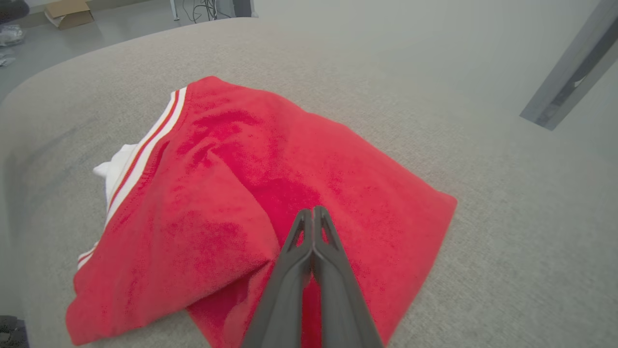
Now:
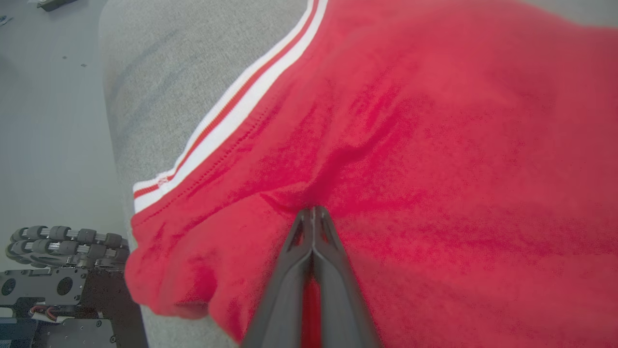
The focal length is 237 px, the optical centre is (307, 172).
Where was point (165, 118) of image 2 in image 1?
[57, 182]
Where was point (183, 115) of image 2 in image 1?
[72, 177]
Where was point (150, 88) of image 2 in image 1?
[46, 161]
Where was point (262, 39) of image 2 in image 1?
[141, 116]
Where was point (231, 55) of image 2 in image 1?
[115, 130]
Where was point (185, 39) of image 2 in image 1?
[79, 121]
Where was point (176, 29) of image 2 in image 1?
[72, 114]
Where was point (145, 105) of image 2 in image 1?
[41, 175]
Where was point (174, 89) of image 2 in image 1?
[66, 160]
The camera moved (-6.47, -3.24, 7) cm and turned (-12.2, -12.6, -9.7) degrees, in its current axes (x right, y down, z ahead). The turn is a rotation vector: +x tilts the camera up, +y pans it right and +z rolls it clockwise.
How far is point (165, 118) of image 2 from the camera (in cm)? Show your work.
In image 1: (57, 182)
Lens distortion: too large to triangulate
Depth: about 15.2 cm
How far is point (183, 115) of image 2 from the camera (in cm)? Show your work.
In image 1: (72, 177)
Lens distortion: too large to triangulate
Depth: about 15.0 cm
